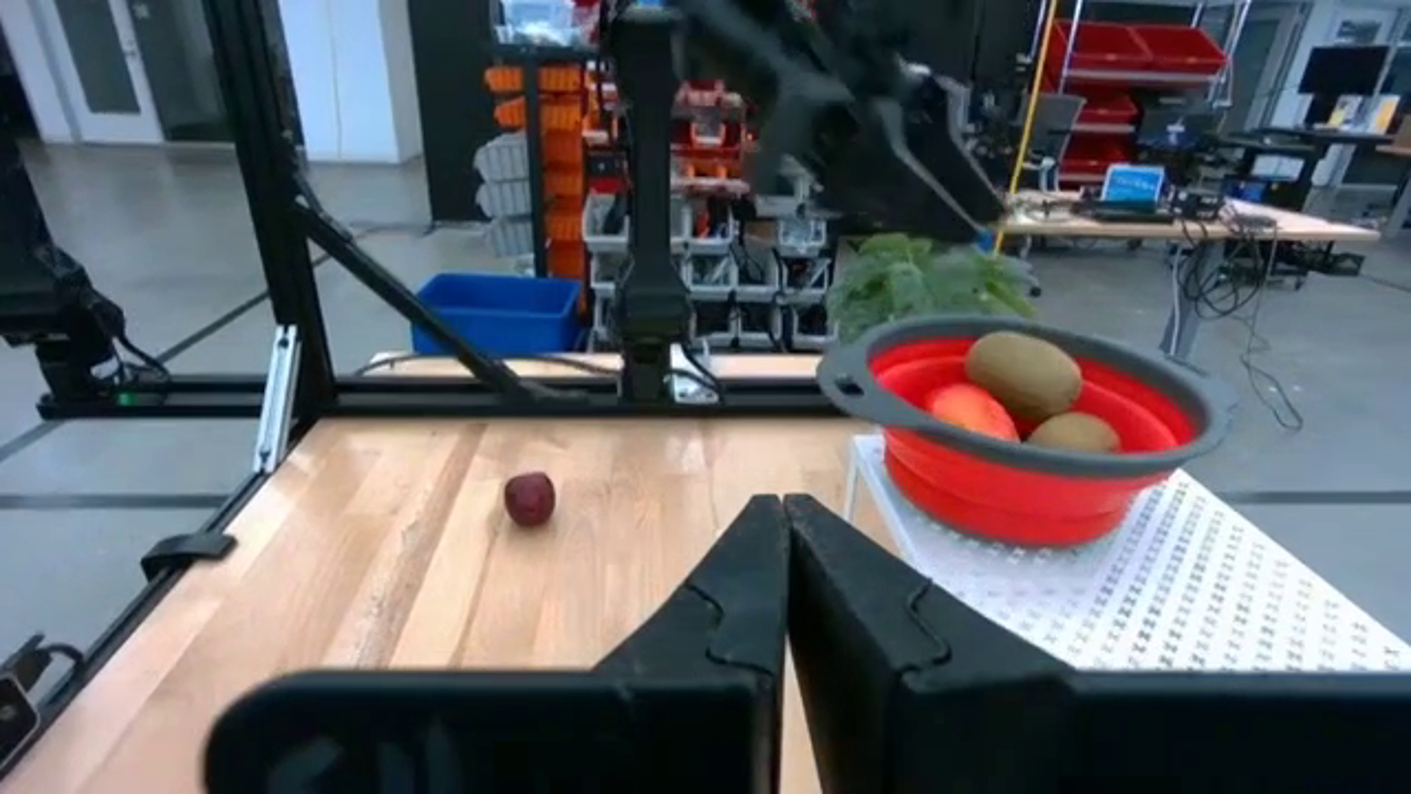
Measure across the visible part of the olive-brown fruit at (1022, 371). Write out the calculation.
True span ≈ 6.8 cm
Edges: (981, 340), (1069, 407)
Span in the image = √((1069 − 981)² + (407 − 340)²) = 111 px
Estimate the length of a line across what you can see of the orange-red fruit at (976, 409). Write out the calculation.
True span ≈ 4.9 cm
Edges: (933, 395), (1013, 422)
Span in the image = √((1013 − 933)² + (422 − 395)²) = 84 px
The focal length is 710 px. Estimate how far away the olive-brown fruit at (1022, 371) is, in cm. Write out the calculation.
Depth = focal length × true span ÷ span in the image = 710 × 6.8 ÷ 111 = 43.5 cm
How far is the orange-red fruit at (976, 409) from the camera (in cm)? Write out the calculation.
Depth = focal length × true span ÷ span in the image = 710 × 4.9 ÷ 84 = 41.4 cm
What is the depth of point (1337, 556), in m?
2.046
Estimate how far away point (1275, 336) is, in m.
3.720
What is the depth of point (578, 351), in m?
2.616
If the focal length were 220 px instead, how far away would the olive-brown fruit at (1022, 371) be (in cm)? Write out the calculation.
Depth = focal length × true span ÷ span in the image = 220 × 6.8 ÷ 111 = 13.5 cm
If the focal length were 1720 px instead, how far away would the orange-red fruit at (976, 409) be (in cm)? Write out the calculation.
Depth = focal length × true span ÷ span in the image = 1720 × 4.9 ÷ 84 = 100.3 cm
